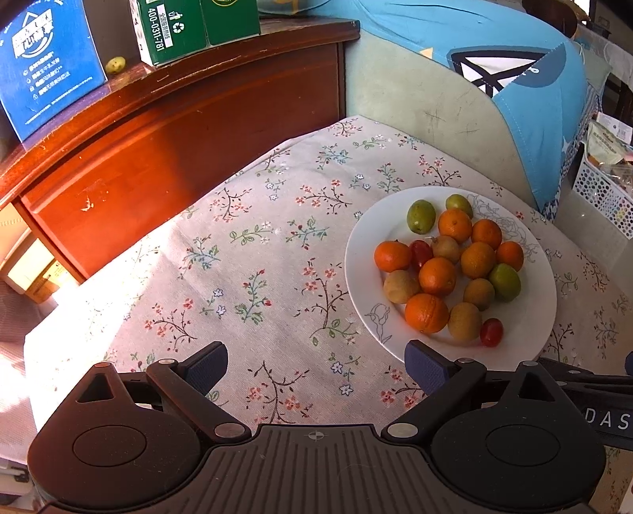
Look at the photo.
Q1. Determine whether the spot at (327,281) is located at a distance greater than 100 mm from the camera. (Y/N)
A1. Y.

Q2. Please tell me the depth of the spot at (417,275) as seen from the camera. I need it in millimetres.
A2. Roughly 233 mm from the viewpoint.

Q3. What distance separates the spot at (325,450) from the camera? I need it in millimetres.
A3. Maybe 55 mm.

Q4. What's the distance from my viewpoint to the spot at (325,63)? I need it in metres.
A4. Somewhere near 0.327 m.

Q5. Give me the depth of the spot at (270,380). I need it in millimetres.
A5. I'd say 210 mm.

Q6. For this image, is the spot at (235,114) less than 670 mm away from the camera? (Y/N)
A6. Y.

